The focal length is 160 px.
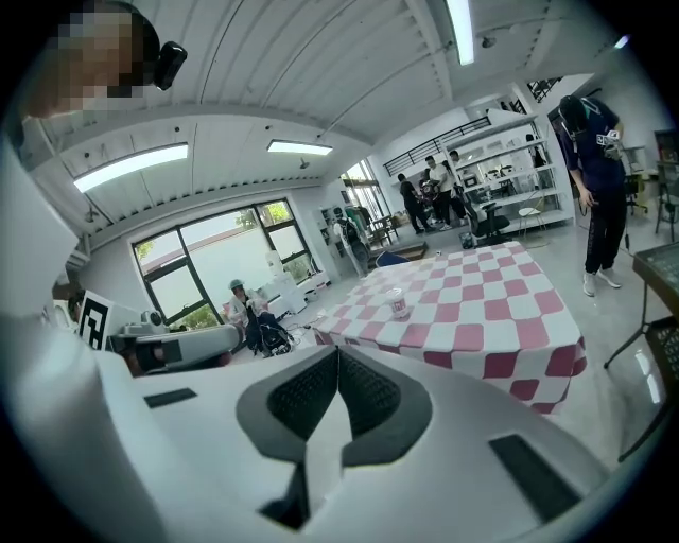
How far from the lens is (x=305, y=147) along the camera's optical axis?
2.043m

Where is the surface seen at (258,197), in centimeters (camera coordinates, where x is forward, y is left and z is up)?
(320.8, 182.2, 158.0)

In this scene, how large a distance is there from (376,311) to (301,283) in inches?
128.14

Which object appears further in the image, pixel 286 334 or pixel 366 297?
pixel 286 334

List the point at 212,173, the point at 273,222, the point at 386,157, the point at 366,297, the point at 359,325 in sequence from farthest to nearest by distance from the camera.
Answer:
the point at 386,157 → the point at 273,222 → the point at 212,173 → the point at 366,297 → the point at 359,325

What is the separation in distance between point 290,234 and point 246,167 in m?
1.896

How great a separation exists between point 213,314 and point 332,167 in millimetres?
4450

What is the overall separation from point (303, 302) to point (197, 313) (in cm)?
210.4

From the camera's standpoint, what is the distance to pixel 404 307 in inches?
18.30

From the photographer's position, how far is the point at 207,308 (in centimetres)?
246.0

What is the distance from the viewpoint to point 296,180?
3.785 meters

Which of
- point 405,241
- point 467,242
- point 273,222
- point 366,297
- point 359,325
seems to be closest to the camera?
point 359,325

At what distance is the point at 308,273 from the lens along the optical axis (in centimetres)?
413.1

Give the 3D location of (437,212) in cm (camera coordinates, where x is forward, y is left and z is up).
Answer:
(391.9, -273.1, 154.2)

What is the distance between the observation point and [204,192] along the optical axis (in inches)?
90.70

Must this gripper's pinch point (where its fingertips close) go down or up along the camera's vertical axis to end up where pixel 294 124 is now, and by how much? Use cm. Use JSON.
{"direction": "up", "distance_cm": 199.8}

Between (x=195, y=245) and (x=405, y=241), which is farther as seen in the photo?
(x=405, y=241)

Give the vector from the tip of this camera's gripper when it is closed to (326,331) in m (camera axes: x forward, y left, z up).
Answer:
(0.478, 0.043, -0.189)

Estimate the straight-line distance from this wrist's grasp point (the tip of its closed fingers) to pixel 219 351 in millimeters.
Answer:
104

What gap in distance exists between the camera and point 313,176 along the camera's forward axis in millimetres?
4109

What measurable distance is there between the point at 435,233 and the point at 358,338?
3.646 metres

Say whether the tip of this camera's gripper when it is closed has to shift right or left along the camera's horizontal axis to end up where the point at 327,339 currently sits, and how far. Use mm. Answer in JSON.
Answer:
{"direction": "left", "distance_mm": 42}

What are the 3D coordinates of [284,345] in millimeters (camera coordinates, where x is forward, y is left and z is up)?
(1849, 689, -977)

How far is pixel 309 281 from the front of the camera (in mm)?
3649

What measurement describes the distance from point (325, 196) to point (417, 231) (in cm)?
287.1

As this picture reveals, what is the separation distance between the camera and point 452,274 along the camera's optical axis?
55.2 cm

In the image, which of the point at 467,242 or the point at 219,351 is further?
the point at 467,242
